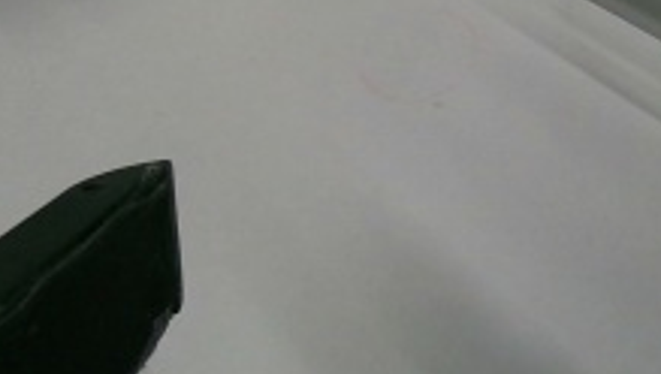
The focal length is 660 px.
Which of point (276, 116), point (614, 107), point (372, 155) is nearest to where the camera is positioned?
point (614, 107)

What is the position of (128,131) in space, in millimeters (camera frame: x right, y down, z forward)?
(-69, -20, 239)

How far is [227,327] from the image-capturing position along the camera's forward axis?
187 millimetres

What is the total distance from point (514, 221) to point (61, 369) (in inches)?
5.07

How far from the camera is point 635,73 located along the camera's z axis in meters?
0.18

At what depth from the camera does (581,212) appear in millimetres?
166

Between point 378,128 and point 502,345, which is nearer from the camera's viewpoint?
point 502,345

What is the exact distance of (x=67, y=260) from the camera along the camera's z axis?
67 millimetres

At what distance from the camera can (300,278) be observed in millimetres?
186

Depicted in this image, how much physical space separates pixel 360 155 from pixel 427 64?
0.125 feet

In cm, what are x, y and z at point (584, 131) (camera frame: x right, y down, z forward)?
(7.2, -1.6, 17.7)

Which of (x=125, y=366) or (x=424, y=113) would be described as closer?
(x=125, y=366)

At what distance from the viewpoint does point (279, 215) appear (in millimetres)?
199

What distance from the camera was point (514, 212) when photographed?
6.81 inches

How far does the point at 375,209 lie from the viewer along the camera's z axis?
0.19 metres

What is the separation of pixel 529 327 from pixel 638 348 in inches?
1.00

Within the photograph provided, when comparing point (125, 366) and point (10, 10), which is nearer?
point (125, 366)

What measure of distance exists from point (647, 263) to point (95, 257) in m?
0.13

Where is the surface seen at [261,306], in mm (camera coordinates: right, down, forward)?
(-18, 32, 187)

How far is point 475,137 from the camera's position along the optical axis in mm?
189

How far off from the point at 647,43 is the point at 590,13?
2.2 centimetres

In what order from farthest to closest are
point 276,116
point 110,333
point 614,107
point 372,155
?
point 276,116 > point 372,155 > point 614,107 > point 110,333
